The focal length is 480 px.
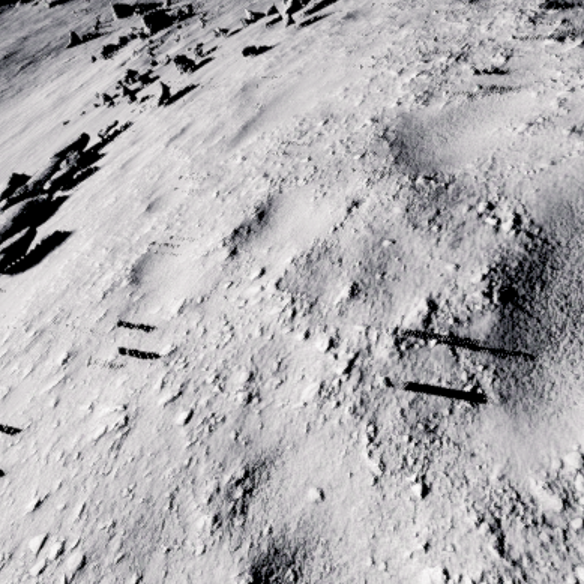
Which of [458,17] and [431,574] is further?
[458,17]

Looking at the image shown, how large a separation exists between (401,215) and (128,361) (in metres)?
1.73

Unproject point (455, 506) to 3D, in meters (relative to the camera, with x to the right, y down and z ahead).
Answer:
(0.48, 0.62, 1.38)

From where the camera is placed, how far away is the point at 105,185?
273 inches

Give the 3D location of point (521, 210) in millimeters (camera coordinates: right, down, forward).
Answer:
(1069, -377, 2160)

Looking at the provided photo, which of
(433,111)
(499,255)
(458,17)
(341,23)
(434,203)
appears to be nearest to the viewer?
(499,255)

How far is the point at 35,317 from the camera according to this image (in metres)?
4.30

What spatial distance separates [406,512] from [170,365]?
1.51 metres

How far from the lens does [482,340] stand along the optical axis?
1753 mm

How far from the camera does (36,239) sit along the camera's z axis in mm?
6767

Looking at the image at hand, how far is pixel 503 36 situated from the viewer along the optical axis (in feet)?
12.7

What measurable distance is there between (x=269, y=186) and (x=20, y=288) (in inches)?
128

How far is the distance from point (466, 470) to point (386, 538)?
0.31 metres

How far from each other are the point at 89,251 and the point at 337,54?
3.62 meters

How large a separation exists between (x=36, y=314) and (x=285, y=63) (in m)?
4.66

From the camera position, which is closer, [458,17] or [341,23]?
[458,17]

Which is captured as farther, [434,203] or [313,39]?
[313,39]

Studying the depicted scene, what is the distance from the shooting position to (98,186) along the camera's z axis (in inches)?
284

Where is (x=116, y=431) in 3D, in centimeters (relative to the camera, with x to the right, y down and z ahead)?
(-83, 67, 237)

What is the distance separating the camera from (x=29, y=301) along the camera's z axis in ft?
15.7

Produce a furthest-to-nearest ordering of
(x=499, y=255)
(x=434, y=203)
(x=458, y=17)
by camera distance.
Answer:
(x=458, y=17), (x=434, y=203), (x=499, y=255)

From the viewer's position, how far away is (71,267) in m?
4.86

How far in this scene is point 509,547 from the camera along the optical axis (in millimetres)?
1246
